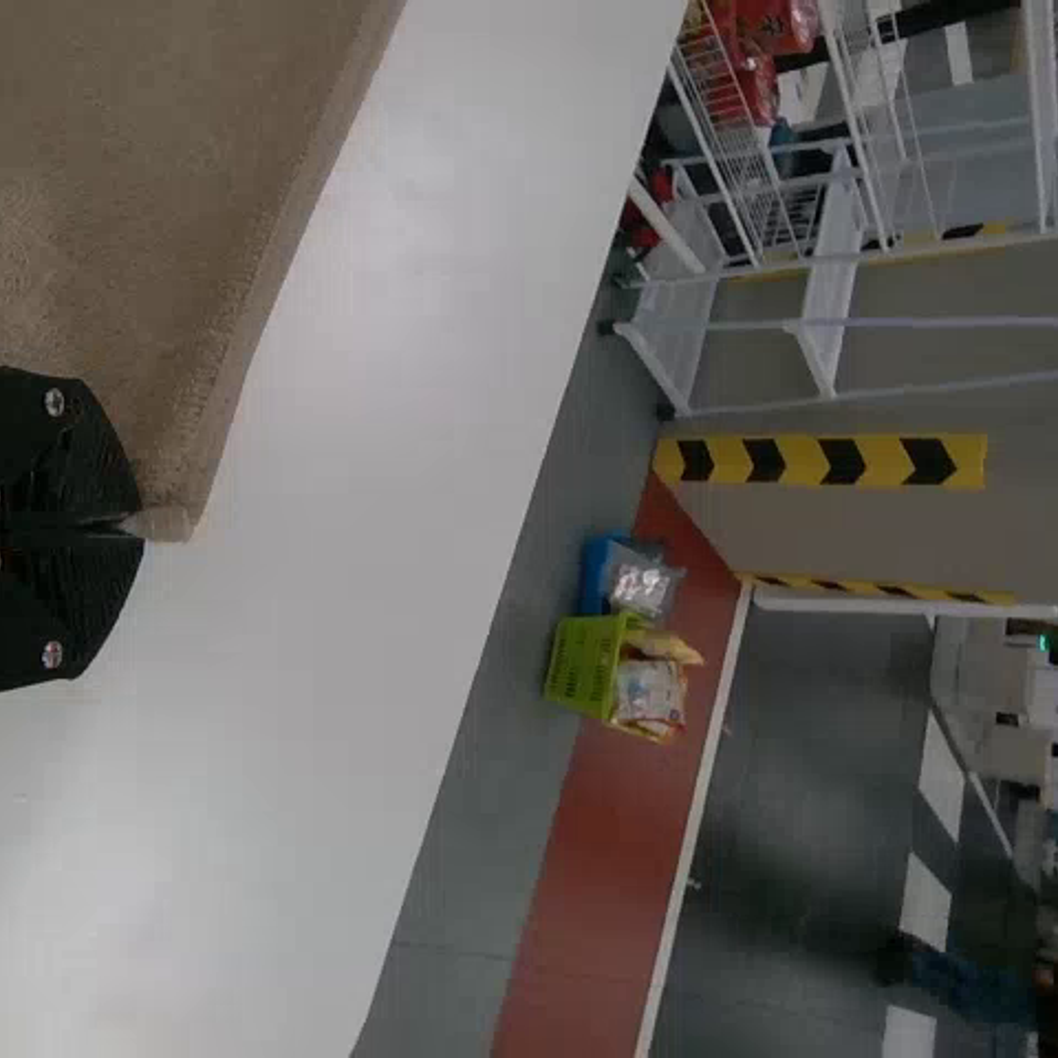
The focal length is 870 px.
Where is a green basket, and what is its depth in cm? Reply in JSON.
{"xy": [587, 640], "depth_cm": 199.6}
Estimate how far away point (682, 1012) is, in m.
2.797
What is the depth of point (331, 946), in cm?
40.3
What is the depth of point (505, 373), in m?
0.489
